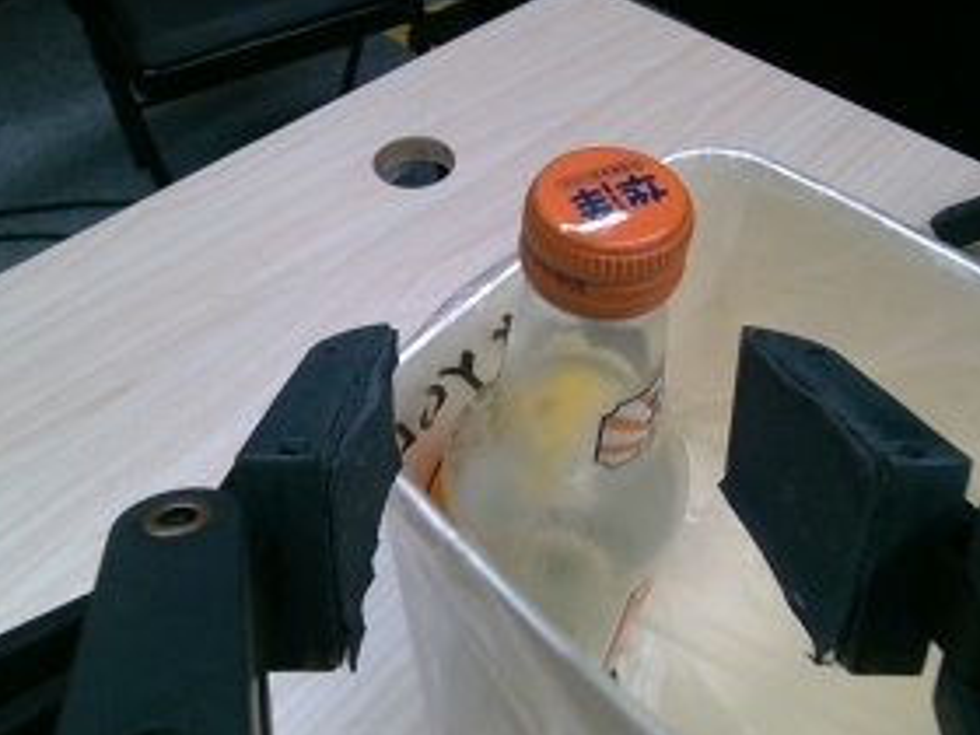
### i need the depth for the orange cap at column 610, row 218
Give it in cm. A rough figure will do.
12 cm.

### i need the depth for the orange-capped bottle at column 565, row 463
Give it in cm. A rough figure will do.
15 cm.

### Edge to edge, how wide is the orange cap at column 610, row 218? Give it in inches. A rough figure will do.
Something like 1 in.

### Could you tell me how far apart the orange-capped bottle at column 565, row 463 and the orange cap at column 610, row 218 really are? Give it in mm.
Close to 56 mm.

